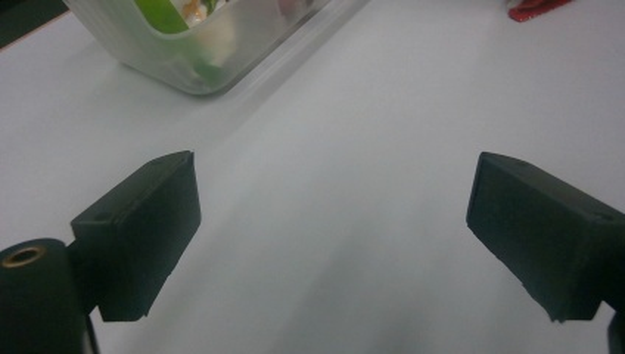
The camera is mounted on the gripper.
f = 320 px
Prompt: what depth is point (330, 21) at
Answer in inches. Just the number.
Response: 10.2

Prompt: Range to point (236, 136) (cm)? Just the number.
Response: 19.7

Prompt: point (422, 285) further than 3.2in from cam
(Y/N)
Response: Y.

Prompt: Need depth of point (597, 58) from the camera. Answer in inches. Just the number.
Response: 7.6

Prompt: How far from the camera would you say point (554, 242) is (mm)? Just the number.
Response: 68

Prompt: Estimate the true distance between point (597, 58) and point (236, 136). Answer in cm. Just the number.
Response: 22.4

